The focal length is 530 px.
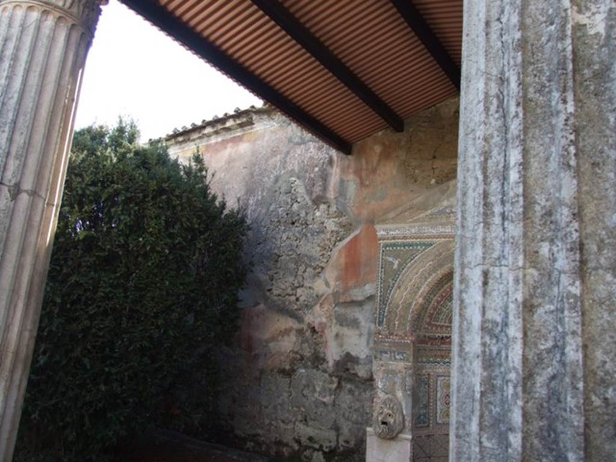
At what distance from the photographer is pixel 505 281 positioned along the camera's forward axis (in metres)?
1.41

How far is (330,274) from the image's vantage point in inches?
253

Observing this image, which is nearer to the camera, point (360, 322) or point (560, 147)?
point (560, 147)

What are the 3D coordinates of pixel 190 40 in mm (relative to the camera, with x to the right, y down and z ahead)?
(-1014, -1650, 4625)

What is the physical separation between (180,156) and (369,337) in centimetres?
456

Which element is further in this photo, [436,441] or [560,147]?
[436,441]

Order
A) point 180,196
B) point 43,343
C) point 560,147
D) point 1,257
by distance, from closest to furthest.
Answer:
point 560,147 → point 1,257 → point 43,343 → point 180,196

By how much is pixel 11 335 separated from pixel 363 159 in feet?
15.3

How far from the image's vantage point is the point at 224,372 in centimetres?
707

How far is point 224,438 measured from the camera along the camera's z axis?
271 inches

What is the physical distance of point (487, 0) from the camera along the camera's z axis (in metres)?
1.69

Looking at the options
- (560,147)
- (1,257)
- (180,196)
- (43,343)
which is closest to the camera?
(560,147)

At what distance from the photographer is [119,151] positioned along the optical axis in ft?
19.0

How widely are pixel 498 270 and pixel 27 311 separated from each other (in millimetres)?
2248

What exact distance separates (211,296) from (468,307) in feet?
15.7

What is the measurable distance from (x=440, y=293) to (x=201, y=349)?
269 cm

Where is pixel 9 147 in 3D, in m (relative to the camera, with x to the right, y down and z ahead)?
(-1.45, -0.41, 2.59)

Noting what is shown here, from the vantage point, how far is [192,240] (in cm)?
586

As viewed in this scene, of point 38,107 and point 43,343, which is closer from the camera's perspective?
point 38,107

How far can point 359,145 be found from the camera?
656 cm

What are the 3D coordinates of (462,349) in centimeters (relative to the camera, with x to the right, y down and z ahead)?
(43, 33, 149)

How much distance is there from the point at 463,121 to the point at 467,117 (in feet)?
0.08

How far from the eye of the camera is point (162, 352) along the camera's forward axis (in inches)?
209
